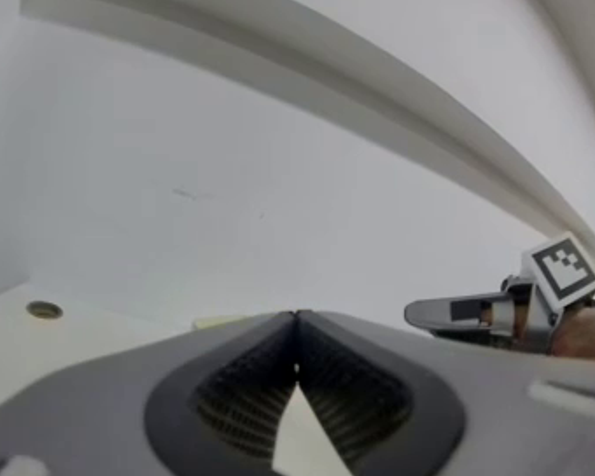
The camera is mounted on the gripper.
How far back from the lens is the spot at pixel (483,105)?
Around 630 mm.
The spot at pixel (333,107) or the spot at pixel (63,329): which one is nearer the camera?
The spot at pixel (63,329).
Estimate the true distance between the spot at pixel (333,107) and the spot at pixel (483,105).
Around 464 mm.
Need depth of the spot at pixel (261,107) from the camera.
Around 576 mm.
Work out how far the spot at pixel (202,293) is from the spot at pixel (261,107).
Around 455 mm.
